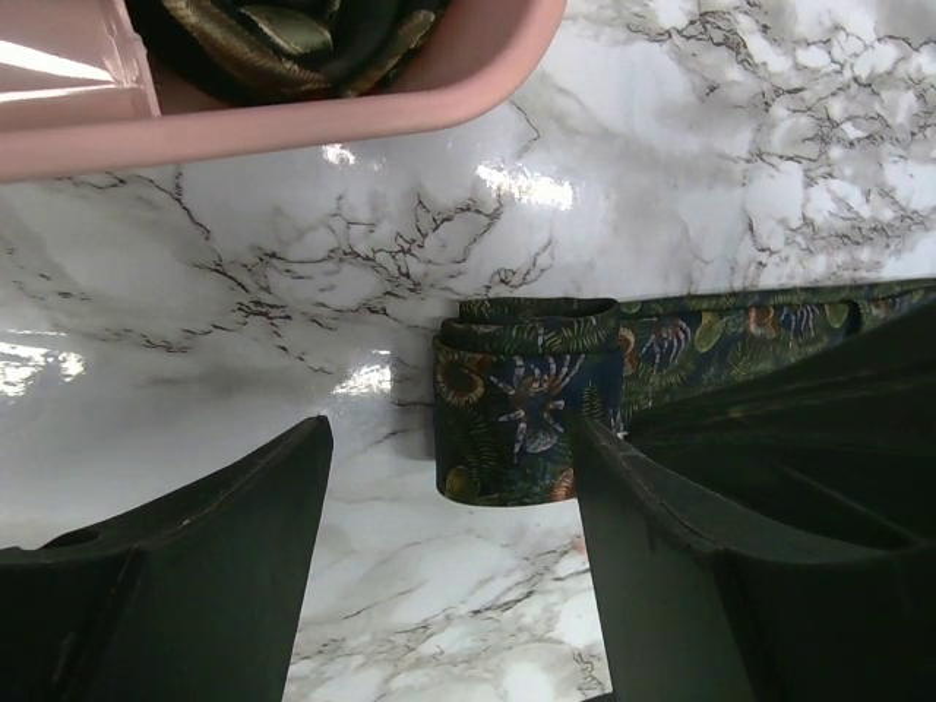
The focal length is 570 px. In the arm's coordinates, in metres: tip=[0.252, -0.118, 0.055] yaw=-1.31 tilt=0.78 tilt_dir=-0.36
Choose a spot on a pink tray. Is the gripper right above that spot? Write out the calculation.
Pink tray: pixel (489, 44)
Spot straight below the gripper: (384, 384)
Offset right in the picture: about -0.011 m, ignoring height (the point only appears right of the landing spot because of the viewpoint)
Offset up in the picture: about 0.082 m
Picture right, in the arm's axes = (cos(yaw), sin(yaw)) = (cos(-1.31), sin(-1.31)) = (0.258, -0.966)
Picture up, in the arm's axes = (-sin(yaw), cos(yaw)) = (0.966, 0.258)
Move = offset right * picture right + offset up * picture up = -0.011 * (0.258, -0.966) + 0.082 * (0.966, 0.258) = (0.076, 0.032) m
Target = tip + move = (0.252, -0.118) + (0.076, 0.032) = (0.328, -0.086) m
Length of the move = sqrt(0.076^2 + 0.032^2) = 0.082 m
Lined up (within 0.02 m)? 0.082 >= 0.02, so no
